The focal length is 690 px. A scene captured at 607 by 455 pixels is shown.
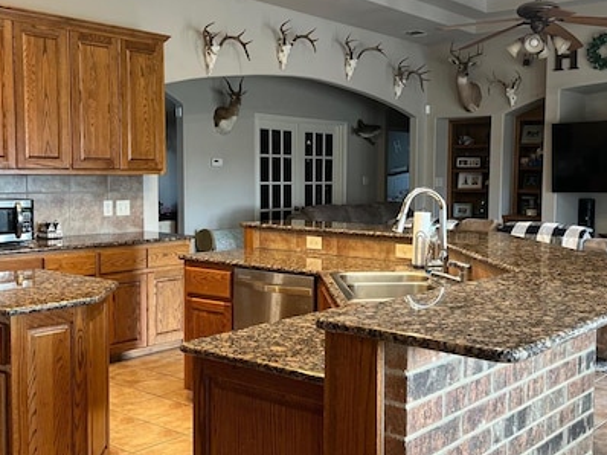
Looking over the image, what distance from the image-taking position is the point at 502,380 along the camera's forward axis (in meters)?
1.79

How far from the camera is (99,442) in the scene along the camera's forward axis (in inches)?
117

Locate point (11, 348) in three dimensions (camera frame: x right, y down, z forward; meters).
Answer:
(-1.02, 0.42, 2.52)

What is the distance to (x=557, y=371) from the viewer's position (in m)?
2.06

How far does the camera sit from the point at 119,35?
5.02 meters

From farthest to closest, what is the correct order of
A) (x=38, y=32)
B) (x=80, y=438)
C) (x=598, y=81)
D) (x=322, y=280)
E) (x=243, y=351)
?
1. (x=598, y=81)
2. (x=38, y=32)
3. (x=322, y=280)
4. (x=80, y=438)
5. (x=243, y=351)

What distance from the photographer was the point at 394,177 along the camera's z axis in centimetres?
1063

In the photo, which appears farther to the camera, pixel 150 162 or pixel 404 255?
pixel 150 162

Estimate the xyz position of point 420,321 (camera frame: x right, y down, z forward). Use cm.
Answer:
(25, 20, 145)

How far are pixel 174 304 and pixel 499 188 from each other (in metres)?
4.59

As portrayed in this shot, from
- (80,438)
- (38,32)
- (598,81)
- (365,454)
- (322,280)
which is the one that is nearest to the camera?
(365,454)

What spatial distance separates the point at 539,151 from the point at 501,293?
22.9 ft

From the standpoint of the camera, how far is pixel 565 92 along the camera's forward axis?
754cm

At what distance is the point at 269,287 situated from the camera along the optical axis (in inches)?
151

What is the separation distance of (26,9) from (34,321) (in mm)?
2785

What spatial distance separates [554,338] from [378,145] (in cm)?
914

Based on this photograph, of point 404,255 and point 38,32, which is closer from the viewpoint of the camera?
point 404,255

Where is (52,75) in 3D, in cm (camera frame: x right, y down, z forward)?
(-163, -99, 466)

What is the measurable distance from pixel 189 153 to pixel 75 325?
5.32 metres

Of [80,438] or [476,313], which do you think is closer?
[476,313]

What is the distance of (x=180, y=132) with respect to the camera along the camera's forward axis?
7.81 meters

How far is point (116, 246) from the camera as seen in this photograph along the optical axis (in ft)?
16.0

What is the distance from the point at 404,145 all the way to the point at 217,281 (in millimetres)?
7281
